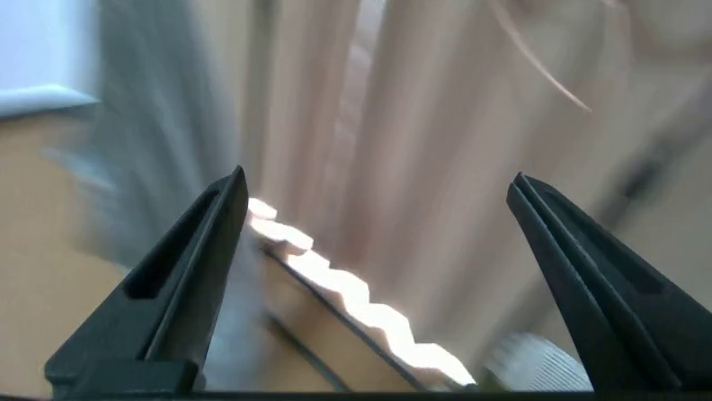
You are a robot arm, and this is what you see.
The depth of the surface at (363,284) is 1128 mm.
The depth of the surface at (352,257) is 1091 mm.
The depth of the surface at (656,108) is 530 mm.
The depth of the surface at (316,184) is 1024 mm.
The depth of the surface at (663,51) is 498 mm.
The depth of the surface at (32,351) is 854 mm.
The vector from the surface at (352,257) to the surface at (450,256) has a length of 316 mm.
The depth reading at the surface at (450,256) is 890 mm.
